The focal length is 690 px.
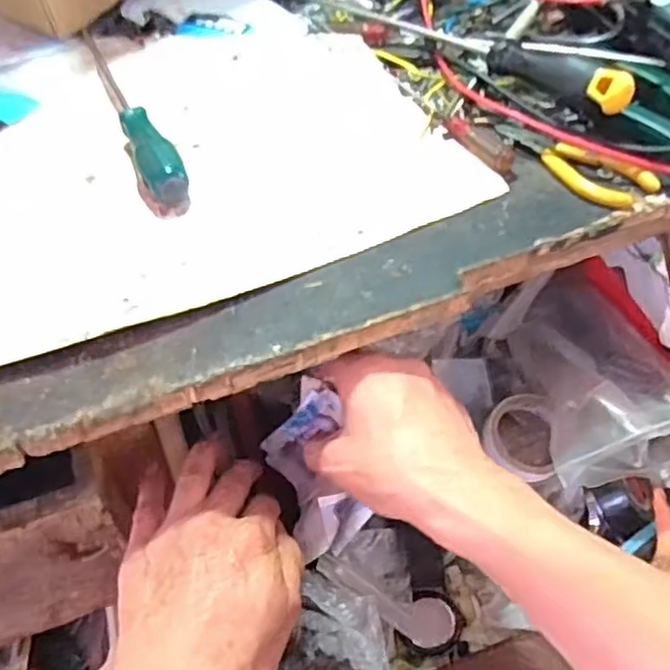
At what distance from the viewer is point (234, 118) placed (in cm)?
50.7

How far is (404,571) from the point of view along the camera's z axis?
1.461 feet

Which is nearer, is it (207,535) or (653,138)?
(207,535)

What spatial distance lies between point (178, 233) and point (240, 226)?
0.039 metres

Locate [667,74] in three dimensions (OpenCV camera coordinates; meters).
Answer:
(0.208, -0.163, 0.457)

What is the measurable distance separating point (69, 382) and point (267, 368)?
0.103m

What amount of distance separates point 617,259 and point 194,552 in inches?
14.94

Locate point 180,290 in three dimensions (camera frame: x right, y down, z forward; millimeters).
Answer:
(-87, -25, 388)

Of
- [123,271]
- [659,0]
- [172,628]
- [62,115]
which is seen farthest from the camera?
[62,115]

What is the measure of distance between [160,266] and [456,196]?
0.183m

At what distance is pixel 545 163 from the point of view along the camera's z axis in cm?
44.5

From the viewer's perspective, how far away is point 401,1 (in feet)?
1.839

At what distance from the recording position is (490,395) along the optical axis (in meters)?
0.518

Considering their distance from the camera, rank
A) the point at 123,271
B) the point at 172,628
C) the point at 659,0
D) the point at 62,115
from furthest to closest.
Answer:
the point at 62,115, the point at 659,0, the point at 123,271, the point at 172,628

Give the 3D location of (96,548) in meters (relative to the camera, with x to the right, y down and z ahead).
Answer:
(-0.150, 0.134, 0.421)

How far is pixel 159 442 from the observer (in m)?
0.435

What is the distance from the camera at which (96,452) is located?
437mm

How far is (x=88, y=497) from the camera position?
0.397 metres

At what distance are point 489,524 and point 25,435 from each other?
22.9cm

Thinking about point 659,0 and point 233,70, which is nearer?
point 659,0

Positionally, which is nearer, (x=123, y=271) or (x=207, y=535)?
(x=207, y=535)

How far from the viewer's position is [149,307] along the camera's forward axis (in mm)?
380

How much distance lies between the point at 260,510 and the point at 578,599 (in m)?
0.184
